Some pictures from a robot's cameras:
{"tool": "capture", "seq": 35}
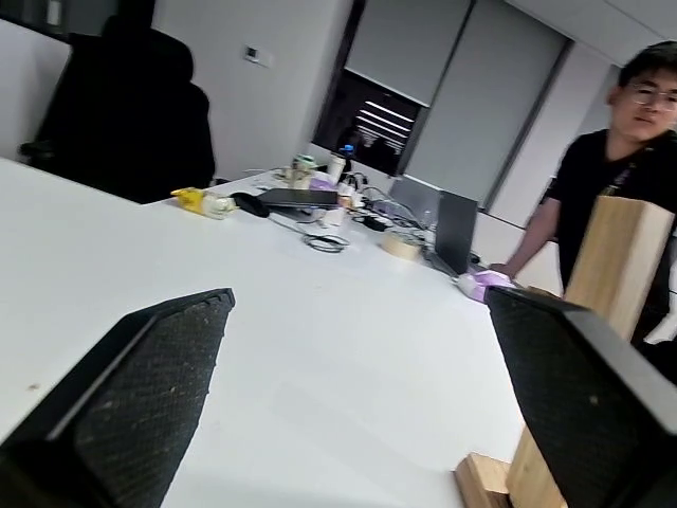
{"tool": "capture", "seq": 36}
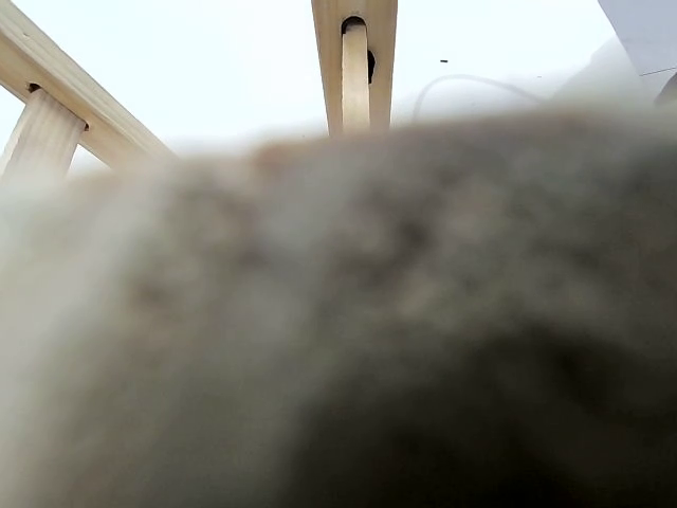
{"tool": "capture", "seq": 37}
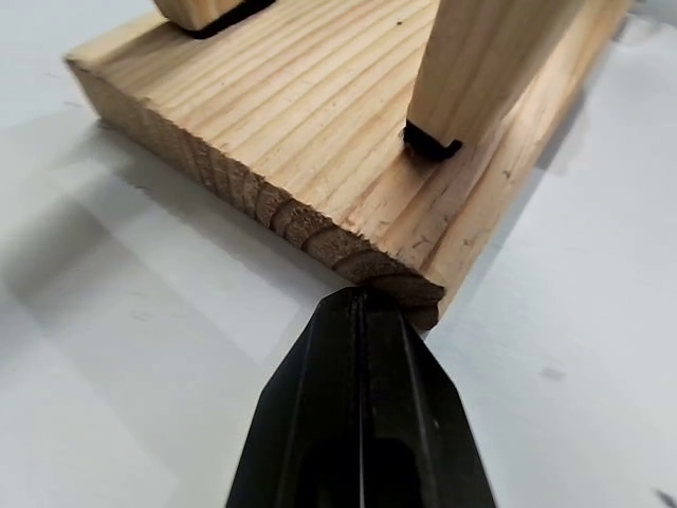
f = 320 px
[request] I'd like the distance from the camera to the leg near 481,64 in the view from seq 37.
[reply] 6.9 centimetres.
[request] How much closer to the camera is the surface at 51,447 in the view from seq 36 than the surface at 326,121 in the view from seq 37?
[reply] 4.9 centimetres.
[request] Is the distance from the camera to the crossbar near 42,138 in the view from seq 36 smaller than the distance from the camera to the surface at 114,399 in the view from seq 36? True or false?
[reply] False.
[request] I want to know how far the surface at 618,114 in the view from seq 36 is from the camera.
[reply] 6.5 centimetres.
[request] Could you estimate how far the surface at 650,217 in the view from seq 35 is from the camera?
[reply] 13.9 centimetres.
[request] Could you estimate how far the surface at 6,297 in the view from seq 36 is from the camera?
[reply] 7.2 centimetres.
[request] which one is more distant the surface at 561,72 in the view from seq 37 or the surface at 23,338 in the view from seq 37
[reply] The surface at 561,72 in the view from seq 37.
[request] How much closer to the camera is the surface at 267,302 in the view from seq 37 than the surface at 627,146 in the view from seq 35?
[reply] 82.0 centimetres.
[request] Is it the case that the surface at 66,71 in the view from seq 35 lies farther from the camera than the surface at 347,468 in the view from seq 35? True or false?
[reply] True.
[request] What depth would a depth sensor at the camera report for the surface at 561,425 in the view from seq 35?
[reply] 6.5 centimetres.
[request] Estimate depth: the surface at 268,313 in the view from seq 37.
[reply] 9.9 centimetres.
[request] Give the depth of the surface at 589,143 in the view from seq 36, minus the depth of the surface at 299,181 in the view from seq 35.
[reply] -105.9 centimetres.
